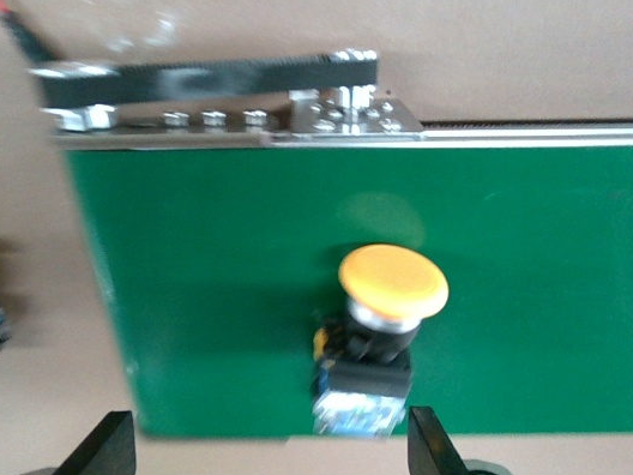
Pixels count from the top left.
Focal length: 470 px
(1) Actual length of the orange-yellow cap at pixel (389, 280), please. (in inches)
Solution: 1.6
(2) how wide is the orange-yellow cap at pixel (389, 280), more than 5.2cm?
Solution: no
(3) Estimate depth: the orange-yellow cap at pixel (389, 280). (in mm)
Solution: 176
